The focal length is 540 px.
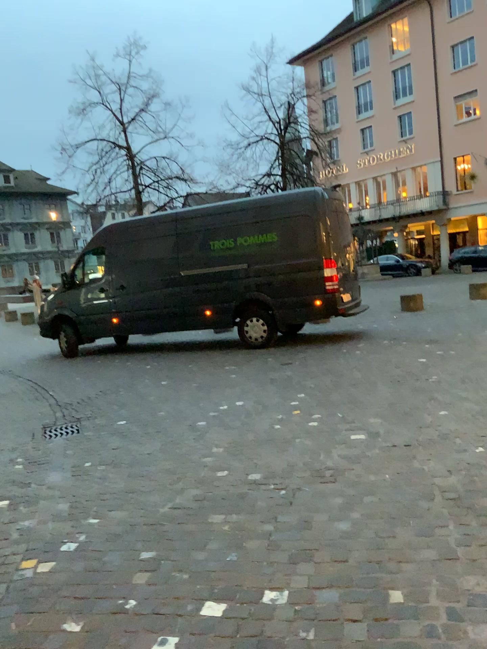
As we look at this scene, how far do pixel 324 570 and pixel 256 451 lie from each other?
1786 millimetres

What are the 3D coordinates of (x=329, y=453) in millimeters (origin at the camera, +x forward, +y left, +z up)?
(3922, -637, -995)

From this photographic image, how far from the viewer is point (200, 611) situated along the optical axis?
2217mm

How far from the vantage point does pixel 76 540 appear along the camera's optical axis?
3.00 m

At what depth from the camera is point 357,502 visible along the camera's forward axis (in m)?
3.06

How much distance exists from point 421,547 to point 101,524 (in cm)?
179

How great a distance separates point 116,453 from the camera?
179 inches

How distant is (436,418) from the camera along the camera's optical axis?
14.4 feet

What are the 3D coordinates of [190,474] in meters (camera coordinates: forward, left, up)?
(3.85, 0.37, -1.12)

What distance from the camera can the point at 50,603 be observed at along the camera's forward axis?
94.6 inches

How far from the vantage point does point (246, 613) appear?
217cm

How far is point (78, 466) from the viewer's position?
4316 mm

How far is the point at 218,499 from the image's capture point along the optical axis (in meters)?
3.34

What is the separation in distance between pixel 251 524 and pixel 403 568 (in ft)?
2.89

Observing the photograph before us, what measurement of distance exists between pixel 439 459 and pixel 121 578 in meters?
2.14

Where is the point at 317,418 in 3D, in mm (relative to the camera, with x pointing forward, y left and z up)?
(4867, -676, -914)
